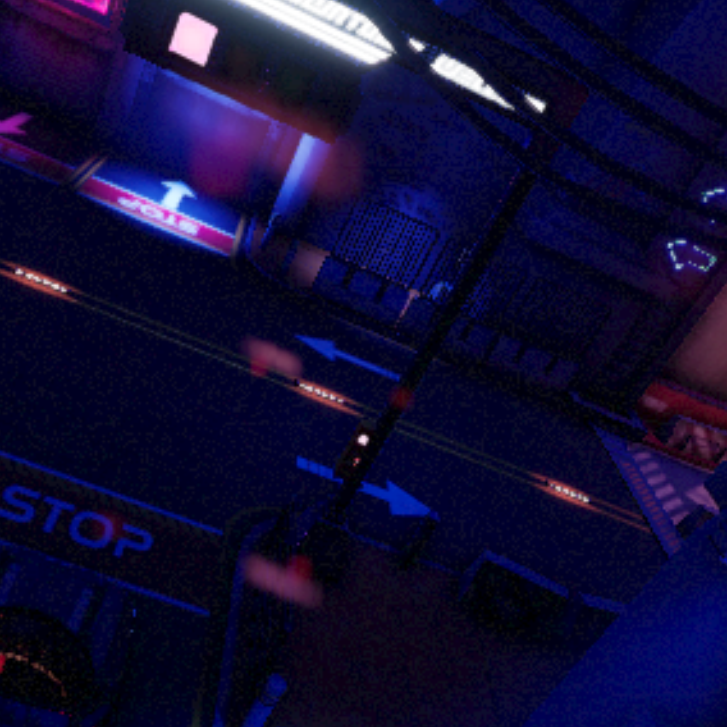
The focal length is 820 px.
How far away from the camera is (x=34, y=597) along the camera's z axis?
25.5 feet

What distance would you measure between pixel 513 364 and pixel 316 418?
8.70 m

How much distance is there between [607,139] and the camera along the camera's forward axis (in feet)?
73.8

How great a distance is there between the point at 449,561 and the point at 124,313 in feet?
27.2

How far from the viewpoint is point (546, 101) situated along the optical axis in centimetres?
961

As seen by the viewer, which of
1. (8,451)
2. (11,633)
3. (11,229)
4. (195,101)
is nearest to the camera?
(11,633)

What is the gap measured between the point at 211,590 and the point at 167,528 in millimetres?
1252

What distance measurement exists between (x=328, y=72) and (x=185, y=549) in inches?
256

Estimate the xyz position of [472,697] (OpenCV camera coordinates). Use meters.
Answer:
(1.48, 4.68, 11.17)

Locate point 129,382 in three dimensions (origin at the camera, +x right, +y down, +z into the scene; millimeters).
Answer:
(-4303, 387, 14556)

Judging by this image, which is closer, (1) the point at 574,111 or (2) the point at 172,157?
(1) the point at 574,111

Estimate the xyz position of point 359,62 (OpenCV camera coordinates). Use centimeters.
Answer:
(-10, -320, 933)

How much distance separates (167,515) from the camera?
11.8 m

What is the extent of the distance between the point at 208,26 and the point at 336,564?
285 inches

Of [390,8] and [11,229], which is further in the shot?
[11,229]

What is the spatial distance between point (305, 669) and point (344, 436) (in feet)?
22.6

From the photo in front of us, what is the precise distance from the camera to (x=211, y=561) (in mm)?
11371

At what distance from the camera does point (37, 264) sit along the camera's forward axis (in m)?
16.9

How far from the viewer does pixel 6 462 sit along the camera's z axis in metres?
11.2

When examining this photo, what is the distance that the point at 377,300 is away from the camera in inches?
897

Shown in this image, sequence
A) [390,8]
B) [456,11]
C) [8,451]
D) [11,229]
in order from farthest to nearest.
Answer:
[456,11], [11,229], [8,451], [390,8]

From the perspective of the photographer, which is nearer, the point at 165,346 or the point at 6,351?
the point at 6,351

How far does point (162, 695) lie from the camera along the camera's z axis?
29.4ft
